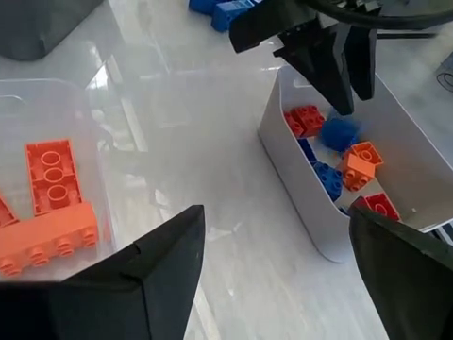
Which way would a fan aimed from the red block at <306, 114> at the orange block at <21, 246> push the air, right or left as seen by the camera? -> left
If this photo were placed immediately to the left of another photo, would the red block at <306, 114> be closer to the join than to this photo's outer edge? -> yes
